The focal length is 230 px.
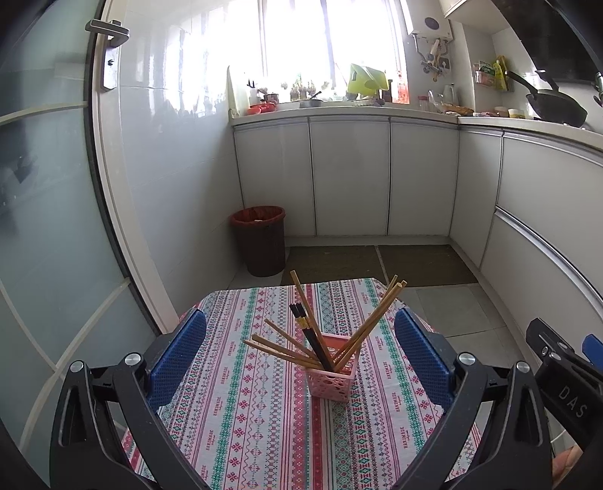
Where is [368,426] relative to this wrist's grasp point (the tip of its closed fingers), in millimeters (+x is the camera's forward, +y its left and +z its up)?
(148, -106, -255)

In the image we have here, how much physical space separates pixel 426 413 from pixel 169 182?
0.89 m

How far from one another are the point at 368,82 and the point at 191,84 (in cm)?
99.9

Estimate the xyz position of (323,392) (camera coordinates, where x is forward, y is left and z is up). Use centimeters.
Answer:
(32.4, -3.6, -23.8)

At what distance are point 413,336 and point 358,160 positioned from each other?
114.4 cm

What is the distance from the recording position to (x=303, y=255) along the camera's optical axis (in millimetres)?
1312

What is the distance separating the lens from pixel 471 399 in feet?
0.12

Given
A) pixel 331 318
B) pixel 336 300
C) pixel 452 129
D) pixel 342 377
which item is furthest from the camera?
pixel 452 129

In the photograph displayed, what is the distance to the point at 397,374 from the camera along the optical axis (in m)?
0.36

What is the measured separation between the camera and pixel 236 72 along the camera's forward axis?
1017mm

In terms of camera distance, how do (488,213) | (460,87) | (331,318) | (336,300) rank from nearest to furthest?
(331,318), (336,300), (488,213), (460,87)

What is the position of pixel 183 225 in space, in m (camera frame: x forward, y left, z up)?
(0.746, 0.418, 0.073)

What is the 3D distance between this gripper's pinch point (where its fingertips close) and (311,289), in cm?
47.9

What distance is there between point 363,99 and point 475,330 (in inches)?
60.07

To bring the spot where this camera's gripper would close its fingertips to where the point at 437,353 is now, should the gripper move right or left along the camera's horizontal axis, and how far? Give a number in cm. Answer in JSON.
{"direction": "right", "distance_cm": 4.7}

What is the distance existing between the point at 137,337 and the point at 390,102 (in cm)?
186.2

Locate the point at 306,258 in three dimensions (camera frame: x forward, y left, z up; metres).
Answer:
(1.274, -0.028, -0.067)

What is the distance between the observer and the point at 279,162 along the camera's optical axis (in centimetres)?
115.1

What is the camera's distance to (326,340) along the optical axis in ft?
1.17

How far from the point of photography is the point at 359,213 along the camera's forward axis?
1.23 meters

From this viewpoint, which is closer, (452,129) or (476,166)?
(476,166)

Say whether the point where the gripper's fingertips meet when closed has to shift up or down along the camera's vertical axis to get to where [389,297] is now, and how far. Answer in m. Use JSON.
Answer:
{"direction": "down", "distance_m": 0.033}

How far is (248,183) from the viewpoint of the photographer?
1.22 metres

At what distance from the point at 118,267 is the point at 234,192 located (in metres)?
0.88

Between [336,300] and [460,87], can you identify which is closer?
[336,300]

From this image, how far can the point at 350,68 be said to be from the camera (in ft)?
3.59

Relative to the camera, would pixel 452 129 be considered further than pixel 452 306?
Yes
